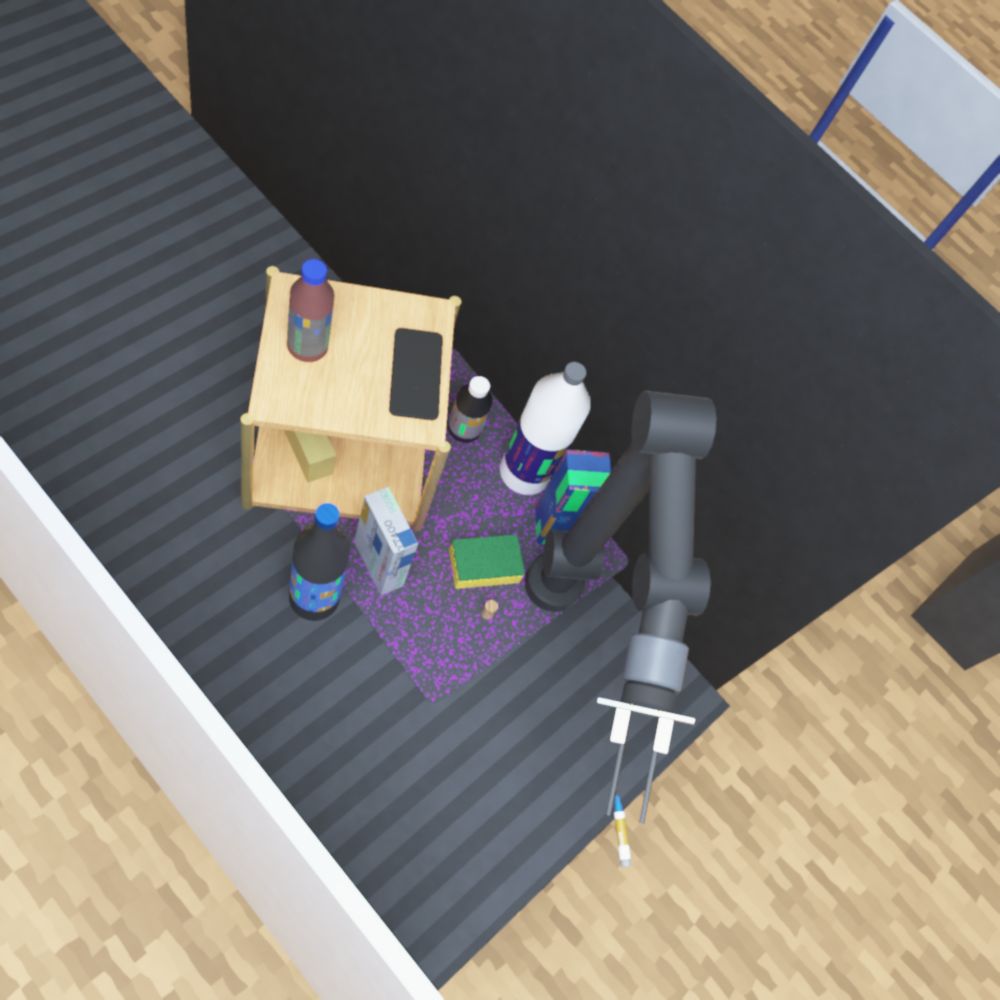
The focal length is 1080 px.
**Can you tell if the surface at x=114, y=253 is closer to the camera than the surface at x=407, y=236? Answer yes or no.**
yes

**Taking depth into account, what's the distance between the box near x=385, y=540 and the surface at x=526, y=210? (Unit: m)**
0.77

**Find the depth of the marker near x=621, y=833. (Unit: m)**
1.25

**what is distance of the surface at x=885, y=740 to the camera
(Unit: m)**
2.49

**what's the real distance the marker near x=621, y=833 to the bottle near x=310, y=313
(Unit: m)**
0.75

**So how much further back is the surface at x=526, y=210 than the box near x=385, y=540, then? (Unit: m)**
0.45

